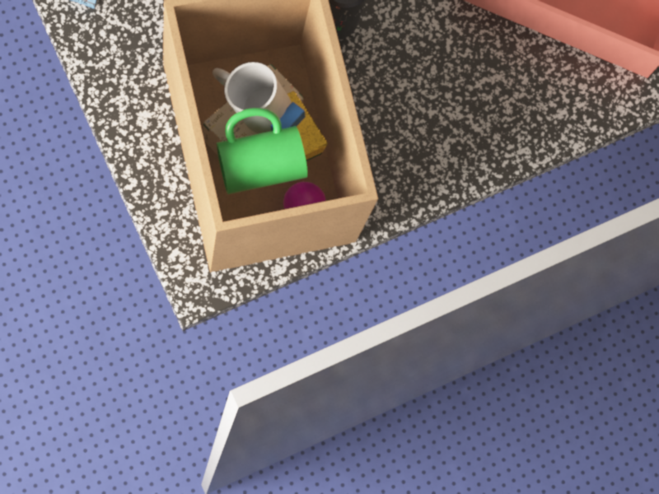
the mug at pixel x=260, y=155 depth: 1.9 m
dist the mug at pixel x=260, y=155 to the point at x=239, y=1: 0.2 m
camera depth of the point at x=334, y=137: 2.0 m
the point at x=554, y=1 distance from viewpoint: 2.2 m
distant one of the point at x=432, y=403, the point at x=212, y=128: the point at x=432, y=403
